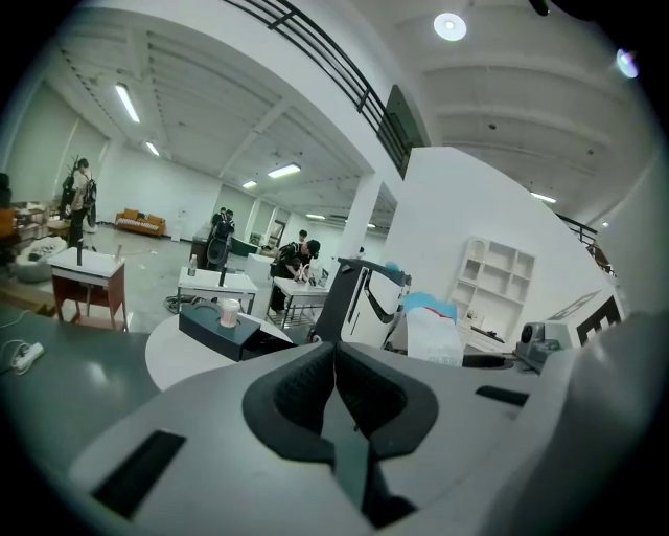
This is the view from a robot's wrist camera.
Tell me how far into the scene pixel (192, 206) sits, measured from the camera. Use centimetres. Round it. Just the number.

408

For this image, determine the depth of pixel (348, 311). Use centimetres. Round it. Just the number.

154

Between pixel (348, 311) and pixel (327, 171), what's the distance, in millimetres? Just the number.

2962

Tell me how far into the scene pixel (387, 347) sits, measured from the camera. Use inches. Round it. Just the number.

38

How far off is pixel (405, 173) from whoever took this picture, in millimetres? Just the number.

3120

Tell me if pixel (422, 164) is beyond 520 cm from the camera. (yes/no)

no

